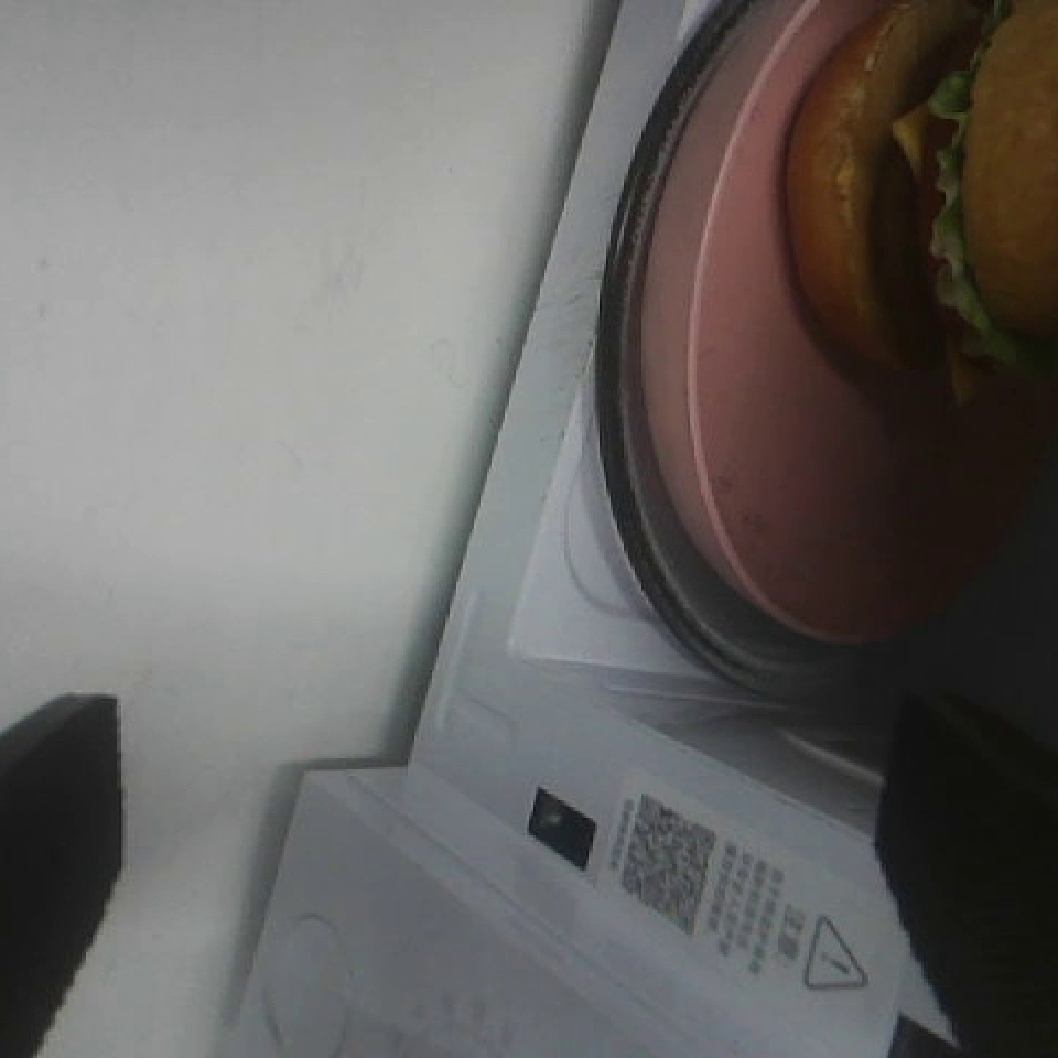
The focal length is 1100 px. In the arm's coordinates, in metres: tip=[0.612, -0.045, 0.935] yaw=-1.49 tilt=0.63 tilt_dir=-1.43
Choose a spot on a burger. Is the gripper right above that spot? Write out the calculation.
Burger: at (1034, 179)
Going straight down, the gripper lands at: (24, 412)
Offset right in the picture ≈ 0.213 m
Offset up in the picture ≈ 0.054 m
Picture right, in the arm's axes = (cos(yaw), sin(yaw)) = (cos(-1.49), sin(-1.49)) = (0.081, -0.997)
Picture up, in the arm's axes = (-sin(yaw), cos(yaw)) = (0.997, 0.081)
Move = offset right × picture right + offset up × picture up = 0.213 × (0.081, -0.997) + 0.054 × (0.997, 0.081) = (0.071, -0.208) m
New position = tip + move = (0.612, -0.045) + (0.071, -0.208) = (0.683, -0.253) m
Length of the move = √(0.071² + (-0.208)²) = 0.220 m
Lined up (within 0.02 m)? 0.220 ≥ 0.02, so no
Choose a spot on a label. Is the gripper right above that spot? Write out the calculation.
Label: at (726, 871)
Going straight down, the gripper lands at: (24, 412)
Offset right in the picture ≈ 0.072 m
Offset up in the picture ≈ -0.063 m
Picture right, in the arm's axes = (cos(yaw), sin(yaw)) = (cos(-1.49), sin(-1.49)) = (0.081, -0.997)
Picture up, in the arm's axes = (-sin(yaw), cos(yaw)) = (0.997, 0.081)
Move = offset right × picture right + offset up × picture up = 0.072 × (0.081, -0.997) + (-0.063) × (0.997, 0.081) = (-0.057, -0.077) m
New position = tip + move = (0.612, -0.045) + (-0.057, -0.077) = (0.555, -0.122) m
Length of the move = √((-0.057)² + (-0.077)²) = 0.096 m
Lined up (within 0.02 m)? 0.096 ≥ 0.02, so no
